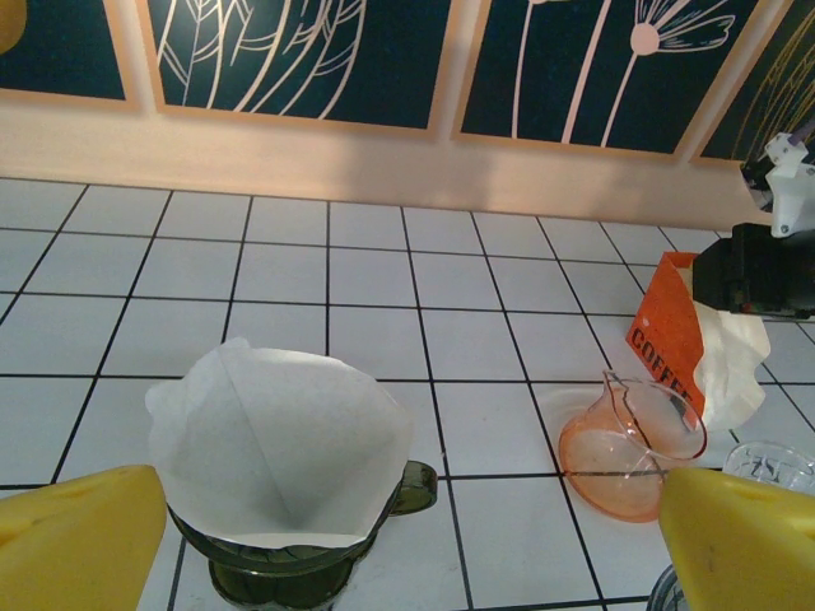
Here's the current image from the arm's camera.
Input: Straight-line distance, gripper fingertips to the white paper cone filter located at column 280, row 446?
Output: 17.8cm
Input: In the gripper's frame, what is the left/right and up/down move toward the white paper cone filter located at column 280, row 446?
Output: 6.5cm left; 10.4cm down
